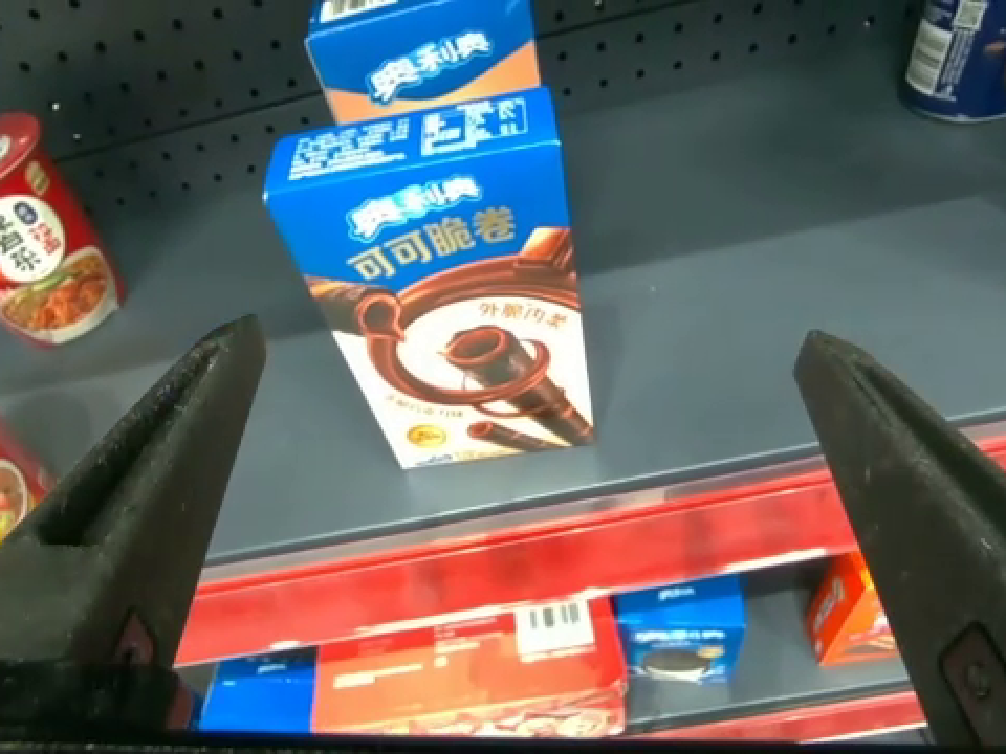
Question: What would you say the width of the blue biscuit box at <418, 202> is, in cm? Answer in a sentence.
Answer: The breadth of the blue biscuit box at <418, 202> is about 8.3 centimetres.

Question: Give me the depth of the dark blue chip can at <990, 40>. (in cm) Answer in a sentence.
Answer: The dark blue chip can at <990, 40> lies at roughly 36.1 centimetres from the camera.

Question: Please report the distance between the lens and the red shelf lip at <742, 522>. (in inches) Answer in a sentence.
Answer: The estimated depth of the red shelf lip at <742, 522> from the camera is 11.2 inches.

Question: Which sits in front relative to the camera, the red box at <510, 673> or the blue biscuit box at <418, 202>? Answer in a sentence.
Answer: Between the red box at <510, 673> and the blue biscuit box at <418, 202>, the one that comes first in depth is the blue biscuit box.

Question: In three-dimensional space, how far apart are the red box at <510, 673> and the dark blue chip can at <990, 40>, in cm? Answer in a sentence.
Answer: The estimated distance from the dark blue chip can at <990, 40> to the red box at <510, 673> is 48.6 centimetres.

